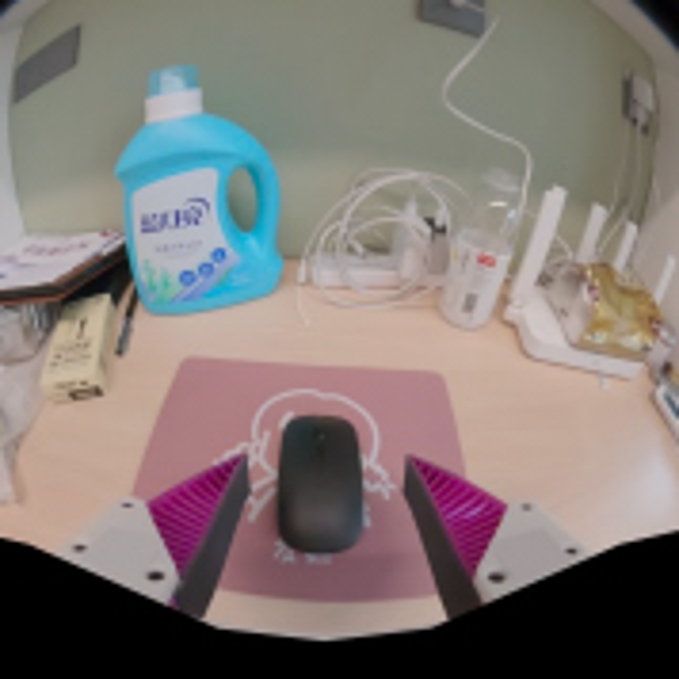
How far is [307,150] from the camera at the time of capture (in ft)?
1.200

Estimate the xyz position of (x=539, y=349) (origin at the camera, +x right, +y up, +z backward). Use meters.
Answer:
(0.231, -0.011, -0.334)

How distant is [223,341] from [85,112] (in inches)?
16.10

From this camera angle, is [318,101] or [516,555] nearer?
[516,555]

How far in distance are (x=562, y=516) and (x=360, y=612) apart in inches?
7.37

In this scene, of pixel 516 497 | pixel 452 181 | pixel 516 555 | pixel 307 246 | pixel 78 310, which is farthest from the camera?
pixel 307 246

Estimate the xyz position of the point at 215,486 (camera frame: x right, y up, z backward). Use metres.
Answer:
(-0.051, -0.062, -0.124)

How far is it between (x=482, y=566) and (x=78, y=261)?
456 millimetres

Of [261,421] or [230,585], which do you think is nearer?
[230,585]

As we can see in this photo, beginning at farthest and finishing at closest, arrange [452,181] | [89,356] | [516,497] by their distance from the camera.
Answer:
[452,181] > [89,356] > [516,497]

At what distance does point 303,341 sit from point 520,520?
28.4 cm

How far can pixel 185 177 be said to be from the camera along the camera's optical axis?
0.267m

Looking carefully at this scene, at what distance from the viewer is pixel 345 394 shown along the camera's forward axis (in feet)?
0.981

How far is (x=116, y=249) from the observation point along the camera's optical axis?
345 mm

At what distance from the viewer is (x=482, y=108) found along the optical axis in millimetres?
321

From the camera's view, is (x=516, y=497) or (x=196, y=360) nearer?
(x=516, y=497)

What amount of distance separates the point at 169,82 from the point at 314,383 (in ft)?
1.068

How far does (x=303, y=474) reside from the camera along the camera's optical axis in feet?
0.667

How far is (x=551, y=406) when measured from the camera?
0.300 metres

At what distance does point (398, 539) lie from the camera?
202mm

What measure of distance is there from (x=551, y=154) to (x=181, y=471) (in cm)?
58.5

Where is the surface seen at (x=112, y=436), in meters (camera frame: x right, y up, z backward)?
(-0.199, -0.087, -0.235)

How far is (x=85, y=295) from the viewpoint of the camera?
33.4cm
